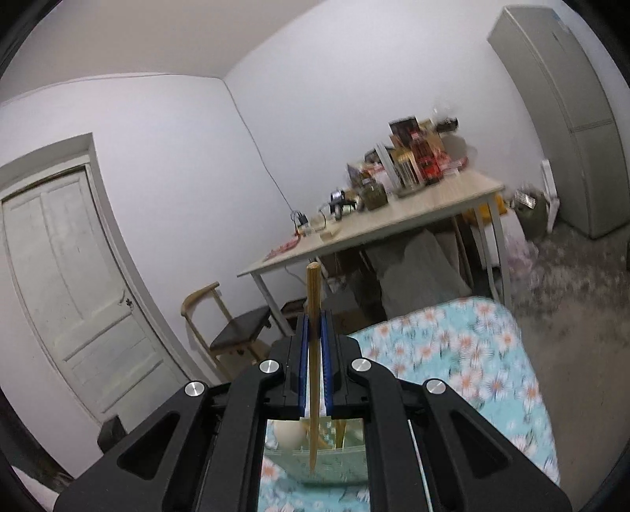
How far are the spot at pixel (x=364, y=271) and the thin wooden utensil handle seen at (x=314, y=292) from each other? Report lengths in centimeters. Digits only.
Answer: 134.4
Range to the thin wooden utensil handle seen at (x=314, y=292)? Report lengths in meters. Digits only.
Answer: 0.117
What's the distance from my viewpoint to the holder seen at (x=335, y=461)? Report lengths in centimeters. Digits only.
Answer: 22.8
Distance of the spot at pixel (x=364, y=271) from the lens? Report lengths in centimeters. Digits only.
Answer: 142.5
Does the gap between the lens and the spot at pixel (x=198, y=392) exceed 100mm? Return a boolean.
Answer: False
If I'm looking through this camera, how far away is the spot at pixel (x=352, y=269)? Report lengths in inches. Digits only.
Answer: 57.4
